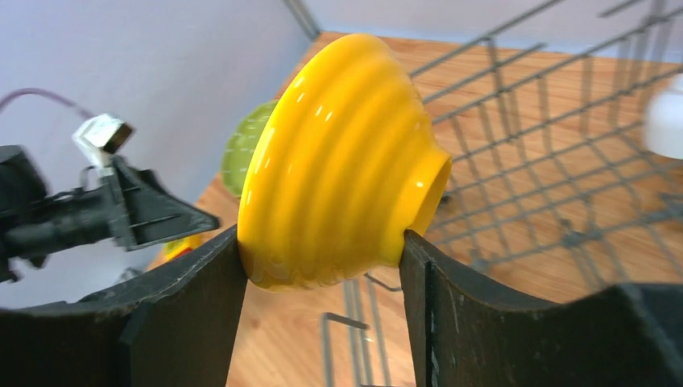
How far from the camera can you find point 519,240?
414 millimetres

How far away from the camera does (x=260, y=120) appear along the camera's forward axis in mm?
666

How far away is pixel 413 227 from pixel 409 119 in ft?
0.14

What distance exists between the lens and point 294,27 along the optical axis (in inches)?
33.25

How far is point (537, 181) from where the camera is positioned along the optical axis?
43.6cm

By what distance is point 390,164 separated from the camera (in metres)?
0.12

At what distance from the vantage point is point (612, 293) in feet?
0.12

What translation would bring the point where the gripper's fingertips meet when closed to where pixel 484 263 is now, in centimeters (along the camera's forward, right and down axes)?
(27.3, 18.5, 7.0)

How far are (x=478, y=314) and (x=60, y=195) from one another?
450mm

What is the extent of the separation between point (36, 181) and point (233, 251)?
0.35 m

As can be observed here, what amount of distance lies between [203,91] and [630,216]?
76.4 centimetres

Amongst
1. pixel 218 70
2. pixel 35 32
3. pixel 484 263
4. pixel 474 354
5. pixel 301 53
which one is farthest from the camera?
pixel 301 53

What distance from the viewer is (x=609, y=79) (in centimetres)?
45.2

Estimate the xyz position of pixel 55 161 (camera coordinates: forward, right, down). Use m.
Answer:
(0.624, -0.515, -0.054)

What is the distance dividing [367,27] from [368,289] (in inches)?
21.80

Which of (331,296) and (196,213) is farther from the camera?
(331,296)

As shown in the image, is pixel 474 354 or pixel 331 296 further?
pixel 331 296

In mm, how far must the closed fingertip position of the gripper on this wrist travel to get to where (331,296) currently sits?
379

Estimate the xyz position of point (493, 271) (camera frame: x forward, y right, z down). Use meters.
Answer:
(0.414, 0.187, 0.096)

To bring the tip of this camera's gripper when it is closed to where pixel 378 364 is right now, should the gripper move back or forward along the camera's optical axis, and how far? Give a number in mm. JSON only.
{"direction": "forward", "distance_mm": 278}

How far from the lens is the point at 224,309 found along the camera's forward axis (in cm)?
11.4

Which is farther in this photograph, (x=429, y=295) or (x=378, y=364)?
(x=378, y=364)

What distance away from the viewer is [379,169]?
0.402 feet

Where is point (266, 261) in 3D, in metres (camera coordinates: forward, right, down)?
(0.123, -0.025, 0.025)

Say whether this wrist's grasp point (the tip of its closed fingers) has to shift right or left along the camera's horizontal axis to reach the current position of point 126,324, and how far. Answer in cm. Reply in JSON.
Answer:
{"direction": "left", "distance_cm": 3.3}

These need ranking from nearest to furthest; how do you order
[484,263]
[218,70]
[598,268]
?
[598,268] → [484,263] → [218,70]
